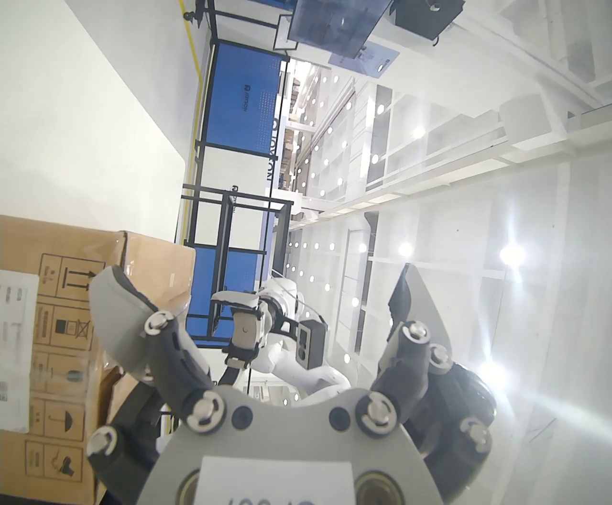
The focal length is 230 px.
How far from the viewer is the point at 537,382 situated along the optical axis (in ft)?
10.874

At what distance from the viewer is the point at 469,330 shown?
377.2 centimetres

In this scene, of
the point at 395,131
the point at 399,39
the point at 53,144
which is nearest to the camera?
the point at 53,144

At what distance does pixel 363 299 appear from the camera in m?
6.010

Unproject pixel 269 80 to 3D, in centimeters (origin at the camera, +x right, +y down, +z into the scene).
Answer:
(-31.1, -242.9, 307.2)

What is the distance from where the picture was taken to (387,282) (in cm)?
532.8

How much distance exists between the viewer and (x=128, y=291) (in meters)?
0.084

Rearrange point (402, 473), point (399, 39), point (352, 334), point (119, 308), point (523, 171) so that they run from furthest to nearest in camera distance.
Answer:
point (352, 334), point (523, 171), point (399, 39), point (119, 308), point (402, 473)

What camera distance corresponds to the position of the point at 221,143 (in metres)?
3.052

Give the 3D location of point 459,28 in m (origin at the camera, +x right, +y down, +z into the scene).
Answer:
(2.055, -2.797, 2.512)

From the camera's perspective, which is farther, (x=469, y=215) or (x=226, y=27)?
(x=469, y=215)

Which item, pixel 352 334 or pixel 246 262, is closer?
pixel 246 262

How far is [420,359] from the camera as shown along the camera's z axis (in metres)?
0.073

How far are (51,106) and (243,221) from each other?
10.061 feet

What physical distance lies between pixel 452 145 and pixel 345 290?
4.091 meters

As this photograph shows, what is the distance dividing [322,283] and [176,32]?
21.036ft

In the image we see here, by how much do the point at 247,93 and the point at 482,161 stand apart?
156.55 inches

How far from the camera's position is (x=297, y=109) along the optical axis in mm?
6272

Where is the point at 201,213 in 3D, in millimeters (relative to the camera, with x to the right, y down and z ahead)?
(-1271, -604, 3185)

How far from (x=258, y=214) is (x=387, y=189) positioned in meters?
3.380

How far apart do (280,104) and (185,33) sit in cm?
138.5

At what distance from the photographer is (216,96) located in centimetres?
295.8

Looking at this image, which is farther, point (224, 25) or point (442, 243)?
point (442, 243)
